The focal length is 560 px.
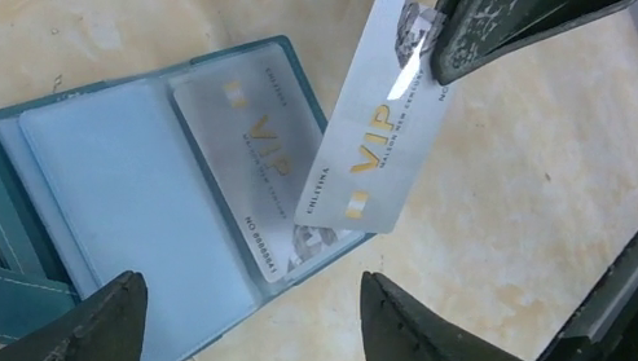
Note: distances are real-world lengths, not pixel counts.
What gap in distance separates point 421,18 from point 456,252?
160mm

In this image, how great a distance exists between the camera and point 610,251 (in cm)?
44.9

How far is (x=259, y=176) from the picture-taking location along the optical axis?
22.9cm

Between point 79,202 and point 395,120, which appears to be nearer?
point 79,202

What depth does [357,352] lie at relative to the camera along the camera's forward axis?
0.255 metres

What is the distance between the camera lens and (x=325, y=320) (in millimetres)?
247

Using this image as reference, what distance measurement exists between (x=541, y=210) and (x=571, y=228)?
0.038 meters

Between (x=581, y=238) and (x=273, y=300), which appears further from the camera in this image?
(x=581, y=238)

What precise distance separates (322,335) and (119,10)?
0.160 m

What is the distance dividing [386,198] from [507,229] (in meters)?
0.166

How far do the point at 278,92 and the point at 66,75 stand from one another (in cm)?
8.9

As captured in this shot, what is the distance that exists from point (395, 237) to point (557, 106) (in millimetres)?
228

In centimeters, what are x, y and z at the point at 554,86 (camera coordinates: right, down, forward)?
(17.7, -7.1, 45.4)

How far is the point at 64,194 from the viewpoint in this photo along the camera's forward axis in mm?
172

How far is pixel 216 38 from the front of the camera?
0.810 feet

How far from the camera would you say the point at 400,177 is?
22.6 centimetres

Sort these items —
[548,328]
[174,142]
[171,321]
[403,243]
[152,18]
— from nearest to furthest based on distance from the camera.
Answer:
[171,321] < [174,142] < [152,18] < [403,243] < [548,328]

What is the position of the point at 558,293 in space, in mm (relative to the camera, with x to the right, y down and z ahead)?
(155, 75, 383)

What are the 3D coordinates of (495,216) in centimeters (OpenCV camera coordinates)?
(10.6, 2.3, 35.6)

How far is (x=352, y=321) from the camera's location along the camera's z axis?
0.845 feet

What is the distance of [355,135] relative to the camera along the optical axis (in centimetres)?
20.6

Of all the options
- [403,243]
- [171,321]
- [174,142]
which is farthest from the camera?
[403,243]

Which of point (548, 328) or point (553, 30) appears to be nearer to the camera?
point (553, 30)
